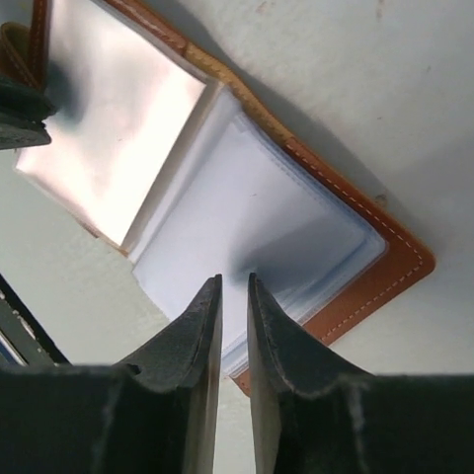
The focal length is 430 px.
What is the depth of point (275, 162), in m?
0.13
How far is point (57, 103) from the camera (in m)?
0.17
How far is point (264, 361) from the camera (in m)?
0.08
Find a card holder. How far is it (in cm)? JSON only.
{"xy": [344, 256], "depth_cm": 13.5}
